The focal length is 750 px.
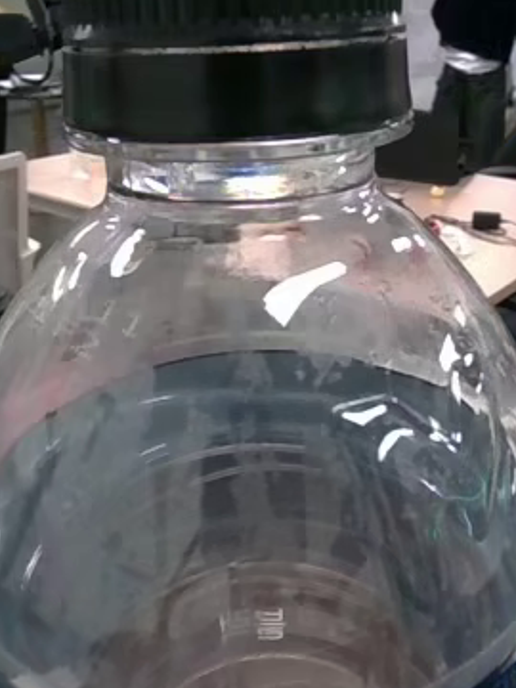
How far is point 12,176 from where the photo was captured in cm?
190.4

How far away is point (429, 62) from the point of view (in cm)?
580.0

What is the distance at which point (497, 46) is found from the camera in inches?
138.39

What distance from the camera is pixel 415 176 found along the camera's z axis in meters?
2.349

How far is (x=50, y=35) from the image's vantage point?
78.9cm

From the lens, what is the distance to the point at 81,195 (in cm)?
222.8

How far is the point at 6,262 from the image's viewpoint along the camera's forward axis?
6.462 ft

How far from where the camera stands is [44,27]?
2.587 ft
